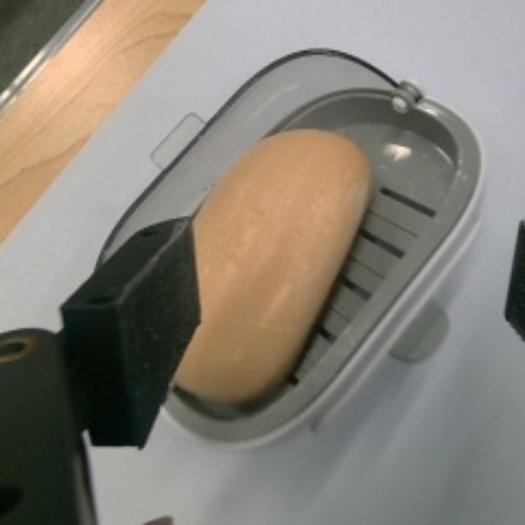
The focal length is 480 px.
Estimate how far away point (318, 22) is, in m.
0.225
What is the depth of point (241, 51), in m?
0.223
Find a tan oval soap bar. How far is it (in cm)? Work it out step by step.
Position in the image: (283, 208)
Edge pixels: (199, 396), (317, 133)
Span in the image = sqrt((317 - 199)**2 + (396 - 133)**2) = 288 px
Physical span ~ 9.6 cm
Depth = focal length * physical span / span in the image = 480 * 9.6 / 288 = 16.0 cm
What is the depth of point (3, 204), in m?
0.231
